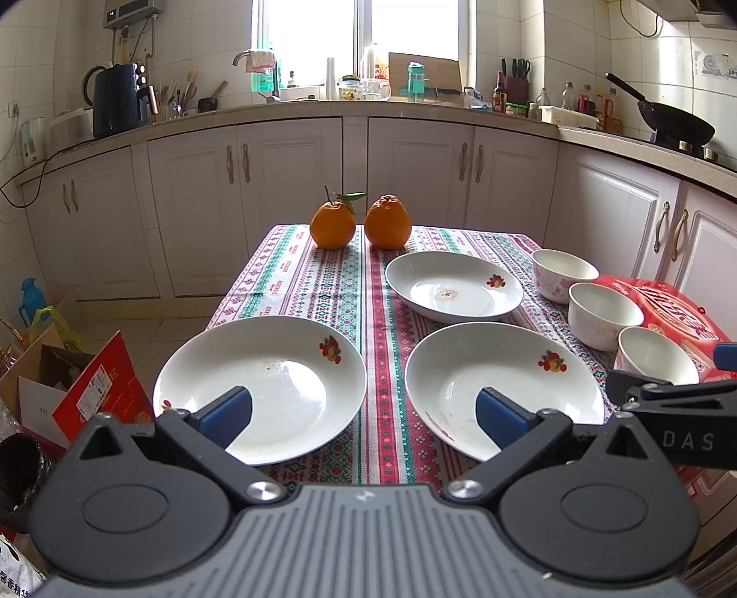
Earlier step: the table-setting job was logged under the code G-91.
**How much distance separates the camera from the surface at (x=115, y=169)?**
Approximately 1.004 m.

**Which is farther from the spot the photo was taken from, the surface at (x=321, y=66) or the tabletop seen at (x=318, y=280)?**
The surface at (x=321, y=66).

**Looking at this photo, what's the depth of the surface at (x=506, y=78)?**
Approximately 1.270 m.

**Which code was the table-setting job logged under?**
The table-setting job was logged under the code G-91.

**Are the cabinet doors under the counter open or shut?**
The cabinet doors under the counter are shut.

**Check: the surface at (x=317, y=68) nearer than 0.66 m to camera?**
No.

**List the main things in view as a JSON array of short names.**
["plates", "bowls", "oranges", "patterned tablecloth", "black wok", "dark kettle", "faucet", "cutting board", "bottles", "cabinets", "window", "red cardboard box", "gripper"]

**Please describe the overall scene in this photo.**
This is a bright kitchen with a patterned table in the middle, set with dishes and fruit. A counter with cabinets runs around the back under a window, holding assorted kitchen items. A dark gripper with blue pads is in the foreground.

